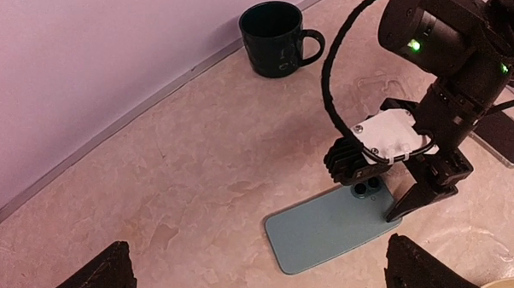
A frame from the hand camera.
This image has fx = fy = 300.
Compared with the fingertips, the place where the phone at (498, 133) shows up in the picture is higher.
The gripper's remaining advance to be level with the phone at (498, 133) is 8.3 inches.
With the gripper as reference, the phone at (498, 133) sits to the right.
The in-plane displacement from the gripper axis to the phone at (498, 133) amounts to 13.2 inches right and 3.3 inches down.
